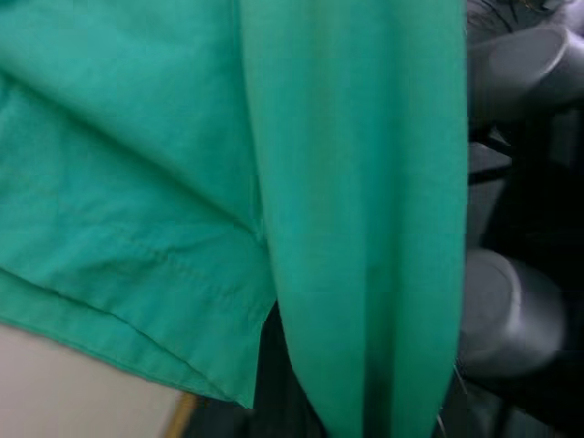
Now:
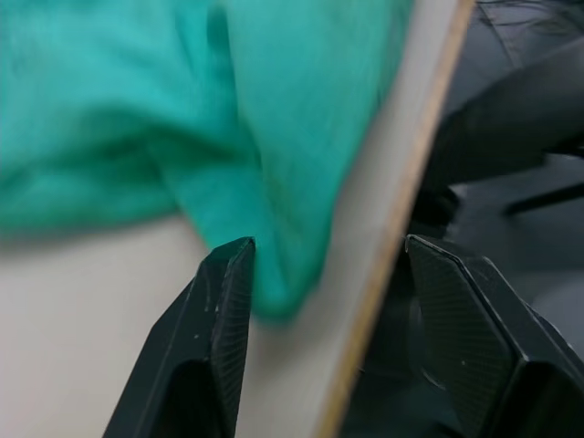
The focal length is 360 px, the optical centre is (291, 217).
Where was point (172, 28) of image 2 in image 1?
out of view
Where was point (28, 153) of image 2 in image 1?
out of view
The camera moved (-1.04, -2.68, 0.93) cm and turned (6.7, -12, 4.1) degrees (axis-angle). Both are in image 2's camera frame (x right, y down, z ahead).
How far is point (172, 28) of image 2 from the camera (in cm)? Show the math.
Match in image 1: out of view, so can't triangulate
Depth by eye ~ 12.0 cm
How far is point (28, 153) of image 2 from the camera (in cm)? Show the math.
Match in image 1: out of view, so can't triangulate
Depth by eye ~ 11.1 cm
